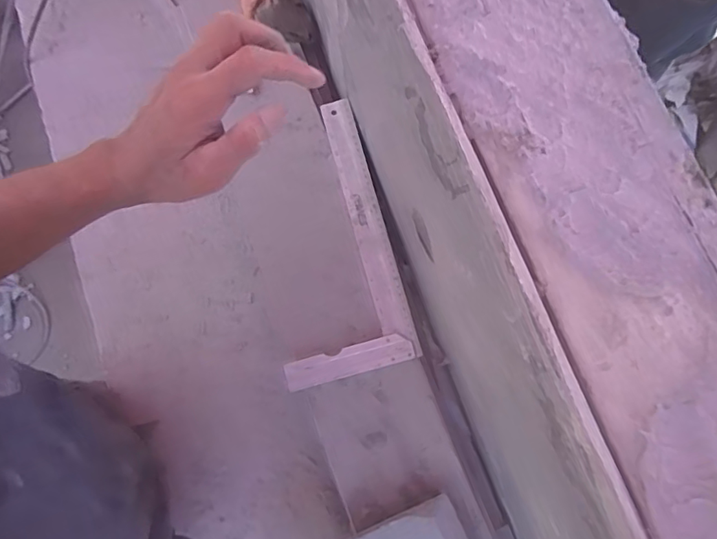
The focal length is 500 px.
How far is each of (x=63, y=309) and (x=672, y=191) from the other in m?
1.71

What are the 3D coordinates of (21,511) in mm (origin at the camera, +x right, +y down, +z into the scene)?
(-164, 117, 244)

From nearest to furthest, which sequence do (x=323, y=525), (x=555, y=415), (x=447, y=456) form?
(x=555, y=415), (x=447, y=456), (x=323, y=525)

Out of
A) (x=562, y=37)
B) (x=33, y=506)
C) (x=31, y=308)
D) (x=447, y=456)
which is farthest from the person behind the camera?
(x=31, y=308)

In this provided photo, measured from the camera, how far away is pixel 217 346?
0.71 meters

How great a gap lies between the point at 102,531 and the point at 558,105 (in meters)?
0.40

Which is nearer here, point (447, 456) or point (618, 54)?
point (618, 54)

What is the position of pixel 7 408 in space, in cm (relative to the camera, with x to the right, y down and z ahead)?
(-19.2, 7.6, 27.4)

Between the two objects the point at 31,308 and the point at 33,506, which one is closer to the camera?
the point at 33,506

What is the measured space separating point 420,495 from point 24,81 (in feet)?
6.22

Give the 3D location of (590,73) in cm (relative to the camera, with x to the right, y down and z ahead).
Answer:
(16.1, -13.6, 34.8)

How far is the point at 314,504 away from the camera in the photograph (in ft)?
2.17

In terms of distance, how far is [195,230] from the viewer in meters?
0.75

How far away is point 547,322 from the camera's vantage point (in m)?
0.30

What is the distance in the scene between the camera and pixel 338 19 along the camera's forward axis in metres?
0.56

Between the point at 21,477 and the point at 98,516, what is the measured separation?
0.244ft

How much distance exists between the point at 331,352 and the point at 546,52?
399mm

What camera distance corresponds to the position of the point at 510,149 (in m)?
0.34

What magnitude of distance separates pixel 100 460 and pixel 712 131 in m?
1.74

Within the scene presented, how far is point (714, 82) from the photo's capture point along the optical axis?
57.17 inches

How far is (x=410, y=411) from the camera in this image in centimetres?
60.1

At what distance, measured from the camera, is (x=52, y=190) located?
1.161 feet

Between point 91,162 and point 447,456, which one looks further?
point 447,456
